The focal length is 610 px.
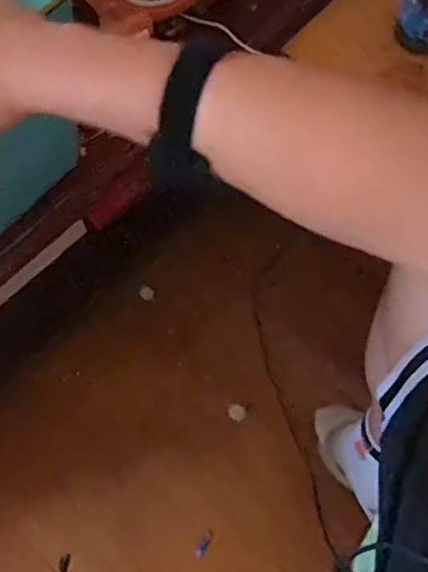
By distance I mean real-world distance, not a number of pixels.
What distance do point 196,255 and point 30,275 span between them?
29.7cm

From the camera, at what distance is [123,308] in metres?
1.140

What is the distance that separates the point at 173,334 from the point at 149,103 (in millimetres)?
842

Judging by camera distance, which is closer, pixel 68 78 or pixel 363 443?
pixel 68 78

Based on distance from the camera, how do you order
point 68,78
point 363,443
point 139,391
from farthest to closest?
point 139,391 → point 363,443 → point 68,78

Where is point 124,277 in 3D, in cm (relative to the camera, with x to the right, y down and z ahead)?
(-16.6, -1.9, 113.5)

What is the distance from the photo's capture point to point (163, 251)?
112.2cm

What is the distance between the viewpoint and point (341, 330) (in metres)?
1.082

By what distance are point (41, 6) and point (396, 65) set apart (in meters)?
0.522

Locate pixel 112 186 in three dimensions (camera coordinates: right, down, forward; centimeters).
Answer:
(-18.4, -18.3, 109.2)

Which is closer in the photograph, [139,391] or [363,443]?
[363,443]

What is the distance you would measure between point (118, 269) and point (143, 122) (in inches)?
32.58

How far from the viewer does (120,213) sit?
110.5cm

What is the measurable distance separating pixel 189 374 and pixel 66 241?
0.328 metres

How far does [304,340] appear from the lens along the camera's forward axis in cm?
109.8

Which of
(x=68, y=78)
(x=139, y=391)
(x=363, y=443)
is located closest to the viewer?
(x=68, y=78)

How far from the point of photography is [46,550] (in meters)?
1.049

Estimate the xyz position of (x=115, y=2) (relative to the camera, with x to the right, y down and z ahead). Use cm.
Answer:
(-11.2, -32.2, 66.3)

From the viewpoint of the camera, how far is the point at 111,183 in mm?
1089

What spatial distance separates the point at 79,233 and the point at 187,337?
274mm

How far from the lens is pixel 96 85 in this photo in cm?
32.8

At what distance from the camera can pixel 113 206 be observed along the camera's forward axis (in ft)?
3.611
